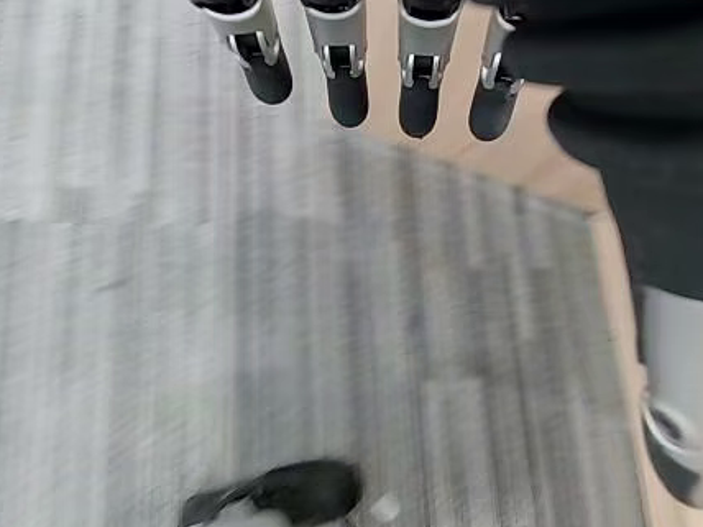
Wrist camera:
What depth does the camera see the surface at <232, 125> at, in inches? 25.3 in
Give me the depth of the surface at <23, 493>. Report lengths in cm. 51.4 cm
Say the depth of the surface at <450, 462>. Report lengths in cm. 58.6 cm
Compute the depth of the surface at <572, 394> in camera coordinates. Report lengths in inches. 24.8 in
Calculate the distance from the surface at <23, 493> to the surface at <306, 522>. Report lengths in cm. 26.9 cm
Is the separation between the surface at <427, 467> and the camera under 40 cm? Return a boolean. false
